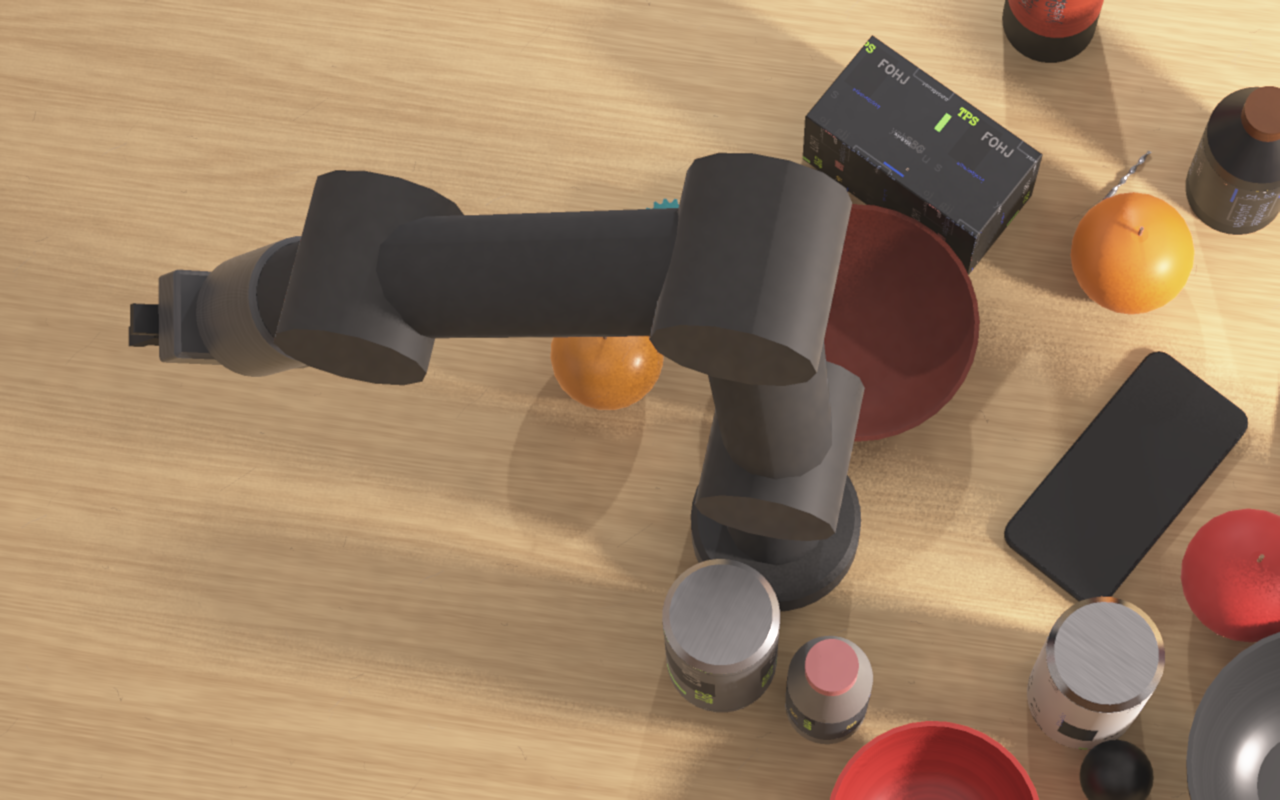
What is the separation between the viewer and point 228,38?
6.326ft

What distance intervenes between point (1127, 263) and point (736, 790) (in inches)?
15.41

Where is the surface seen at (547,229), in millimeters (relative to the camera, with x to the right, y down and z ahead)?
(-43, -80, 1412)

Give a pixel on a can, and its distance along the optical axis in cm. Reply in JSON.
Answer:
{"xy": [721, 635], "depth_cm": 168.1}

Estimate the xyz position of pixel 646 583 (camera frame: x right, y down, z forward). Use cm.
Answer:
(0.4, 11.1, 181.6)

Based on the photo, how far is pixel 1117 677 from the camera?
166.8 centimetres

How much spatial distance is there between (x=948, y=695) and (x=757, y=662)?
16.3cm

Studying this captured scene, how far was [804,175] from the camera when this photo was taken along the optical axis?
135.4 centimetres

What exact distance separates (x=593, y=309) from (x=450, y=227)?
0.094 metres

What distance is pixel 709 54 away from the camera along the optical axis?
191.5 centimetres

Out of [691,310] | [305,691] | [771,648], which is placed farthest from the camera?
[305,691]

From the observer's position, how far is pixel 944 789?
177.0cm

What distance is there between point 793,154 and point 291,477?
0.374m

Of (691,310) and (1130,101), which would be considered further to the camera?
(1130,101)

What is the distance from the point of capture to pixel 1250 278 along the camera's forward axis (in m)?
1.861

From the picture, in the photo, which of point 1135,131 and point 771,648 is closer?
point 771,648

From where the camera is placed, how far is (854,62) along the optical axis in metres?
1.833

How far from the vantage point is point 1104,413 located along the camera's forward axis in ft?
6.005
